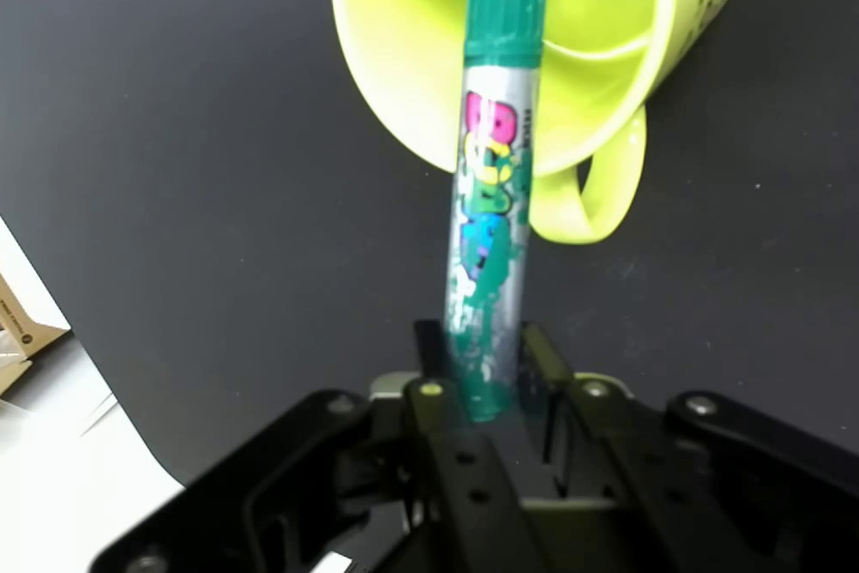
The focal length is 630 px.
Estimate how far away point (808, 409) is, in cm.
25.9
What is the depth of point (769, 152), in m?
0.22
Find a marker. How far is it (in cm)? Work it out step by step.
Position in the image: (489, 202)
Endpoints: (454, 196), (528, 201)
Apparent span = √((528 - 454)² + (201 - 196)²) = 74 px
True span ≈ 1.8 cm
Depth = focal length · true span / apparent span = 630 · 1.8 / 74 = 15.3 cm
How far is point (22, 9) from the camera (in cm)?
43.6
